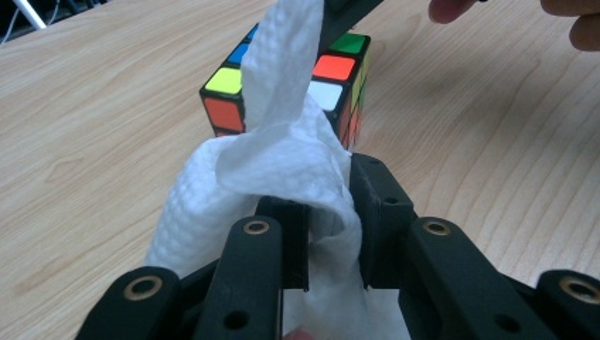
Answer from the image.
Which is farther out, the cube at pixel <333, 78> or the white wipe at pixel <276, 156>?
Answer: The cube.
the depth at the spot at <392, 14>? In cm, please.
Answer: 25.2 centimeters.
Next, the distance between the spot at <331, 156> and the cube at pixel <333, 78>. In cm, please.
Answer: 3.3 centimeters.
Please compare the spot at <484, 218> and the spot at <511, 65> and say which is nearer to the camera.
Answer: The spot at <484, 218>.
How much distance separates the camera from the spot at <334, 65>? In cm, please.
Answer: 11.5 centimeters.
Of the spot at <331, 156> and the spot at <227, 254>, which lies nearer to the camera?
Answer: The spot at <227, 254>.
